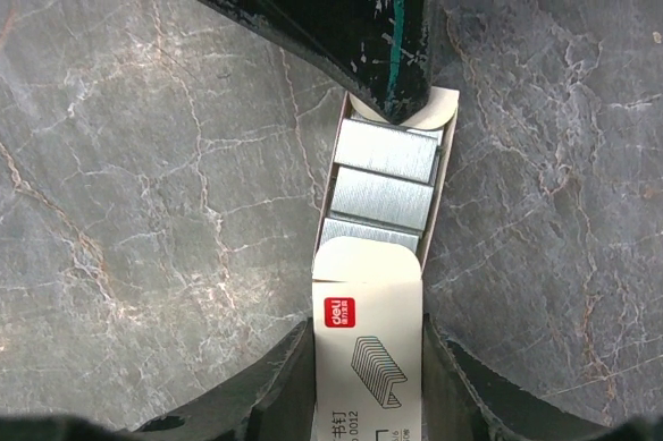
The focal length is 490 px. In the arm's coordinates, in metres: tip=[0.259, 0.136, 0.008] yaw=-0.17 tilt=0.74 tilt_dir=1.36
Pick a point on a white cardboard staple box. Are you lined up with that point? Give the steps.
White cardboard staple box: at (367, 272)
Going straight down, the gripper lands at: (368, 328)
Error right in the picture ≈ 0.000 m
Error up in the picture ≈ 0.019 m
Picture right, in the arm's axes = (cos(yaw), sin(yaw)) = (cos(-0.17), sin(-0.17)) = (0.986, -0.169)
Picture up, in the arm's axes = (-sin(yaw), cos(yaw)) = (0.169, 0.986)
Move = error right * picture right + error up * picture up = 0.000 * (0.986, -0.169) + 0.019 * (0.169, 0.986) = (0.003, 0.019) m
Goal = tip + move = (0.259, 0.136) + (0.003, 0.019) = (0.262, 0.155) m
Distance to move = sqrt(0.003^2 + 0.019^2) = 0.019 m
Lined up (within 0.02 m)? 0.019 < 0.02, so yes
